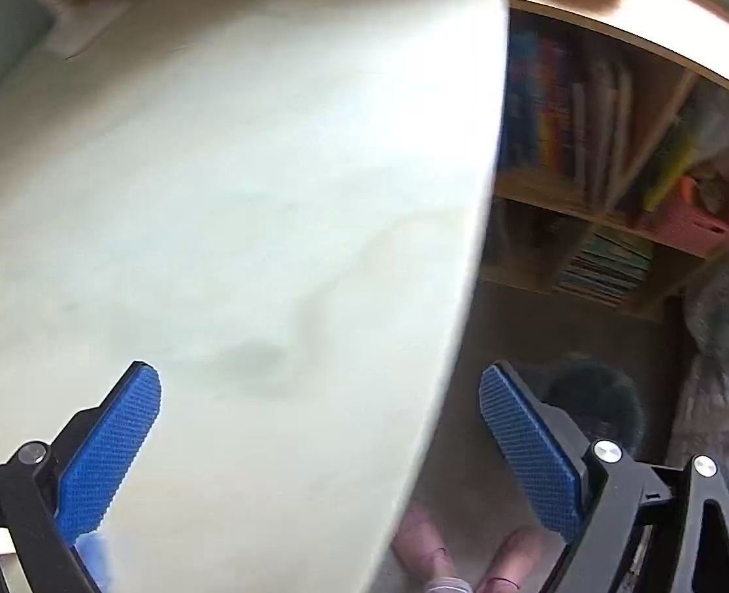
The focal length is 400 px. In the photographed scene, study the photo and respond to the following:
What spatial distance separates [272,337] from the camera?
0.657 ft

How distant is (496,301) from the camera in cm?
95.5

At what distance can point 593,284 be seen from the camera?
843mm

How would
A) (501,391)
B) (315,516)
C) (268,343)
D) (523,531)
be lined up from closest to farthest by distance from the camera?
(501,391) < (315,516) < (268,343) < (523,531)

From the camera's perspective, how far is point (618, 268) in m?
0.750

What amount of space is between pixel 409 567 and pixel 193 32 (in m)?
0.991

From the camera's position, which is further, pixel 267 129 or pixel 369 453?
pixel 267 129

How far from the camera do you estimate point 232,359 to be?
0.198m

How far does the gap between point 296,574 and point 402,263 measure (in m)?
0.166

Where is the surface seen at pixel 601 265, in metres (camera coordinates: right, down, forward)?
(0.512, -0.055, 0.764)

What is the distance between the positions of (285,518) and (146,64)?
0.387 m

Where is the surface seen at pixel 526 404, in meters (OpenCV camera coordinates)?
(0.041, 0.027, 0.093)

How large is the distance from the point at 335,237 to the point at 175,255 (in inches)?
3.80

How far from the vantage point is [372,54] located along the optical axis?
266 millimetres

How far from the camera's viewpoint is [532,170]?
64.2 cm

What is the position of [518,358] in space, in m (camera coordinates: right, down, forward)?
(0.368, 0.150, 0.907)

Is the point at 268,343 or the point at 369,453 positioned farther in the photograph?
the point at 268,343

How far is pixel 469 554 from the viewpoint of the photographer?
30.08 inches

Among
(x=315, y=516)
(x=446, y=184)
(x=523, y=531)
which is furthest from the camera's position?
(x=523, y=531)

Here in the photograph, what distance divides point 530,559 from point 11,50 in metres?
1.414

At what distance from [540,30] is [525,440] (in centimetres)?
52.9

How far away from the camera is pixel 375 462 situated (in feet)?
0.580
